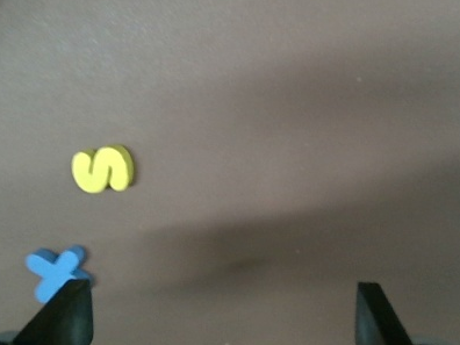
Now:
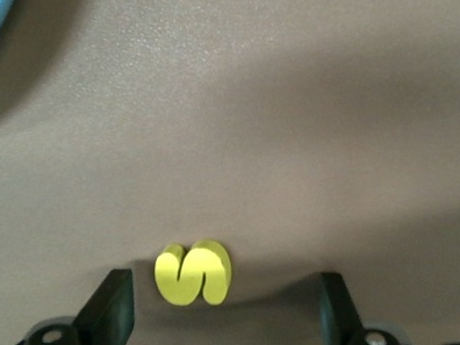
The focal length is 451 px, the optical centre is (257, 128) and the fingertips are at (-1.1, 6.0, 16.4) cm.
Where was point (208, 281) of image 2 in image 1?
[114, 173]
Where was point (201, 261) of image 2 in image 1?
[107, 158]
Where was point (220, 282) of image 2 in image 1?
[123, 174]
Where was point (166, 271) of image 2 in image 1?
[81, 166]
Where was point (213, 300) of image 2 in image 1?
[118, 187]
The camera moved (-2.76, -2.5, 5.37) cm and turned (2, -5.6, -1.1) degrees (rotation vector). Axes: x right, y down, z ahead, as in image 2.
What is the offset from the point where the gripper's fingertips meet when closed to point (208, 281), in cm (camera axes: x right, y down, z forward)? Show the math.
Match in image 1: (114, 173)
Lens distortion: small
Corrected for the turn = (114, 173) rotated by (-2, 5.6, 1.1) degrees = (160, 185)
Parallax in y = 185 - 281 = -96 px
Pixels from centre = 185 - 128 = 57 px
Depth = (focal length * move down - pixels from centre * move ahead) / parallax = (451 * (-2.5) - 57 * 5.37) / (-96) = (-1127.5 - 306.09) / (-96) = -1433.59 / (-96) = 14.9 cm
Right of the camera = (x - centre x) * depth / focal length = (208 - 257) * 14.9 / 451 = -1.6 cm
Down from the camera = (y - centre y) * depth / focal length = (281 - 128) * 14.9 / 451 = 5.1 cm
From the fingertips = (right, down, depth) - fingertips = (-1.6, 5.1, 14.9) - (-1.1, 6.0, 16.4) = (-0.5, -0.9, -1.5) cm
Between the fingers? maybe
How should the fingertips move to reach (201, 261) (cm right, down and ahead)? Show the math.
Match in image 1: (107, 158)
Lens distortion: small
Corrected for the turn = (107, 158) rotated by (-2, 5.6, 1.1) degrees = (154, 170)
Parallax in y = 170 - 261 = -91 px
Pixels from centre = 170 - 128 = 42 px
Depth = (focal length * move down - pixels from centre * move ahead) / parallax = (451 * (-2.5) - 42 * 5.37) / (-91) = (-1127.5 - 225.54) / (-91) = -1353.04 / (-91) = 14.9 cm
Right of the camera = (x - centre x) * depth / focal length = (201 - 257) * 14.9 / 451 = -1.9 cm
Down from the camera = (y - centre y) * depth / focal length = (261 - 128) * 14.9 / 451 = 4.4 cm
From the fingertips = (right, down, depth) - fingertips = (-1.9, 4.4, 14.9) - (-1.1, 6.0, 16.4) = (-0.8, -1.6, -1.5) cm
Between the fingers? maybe
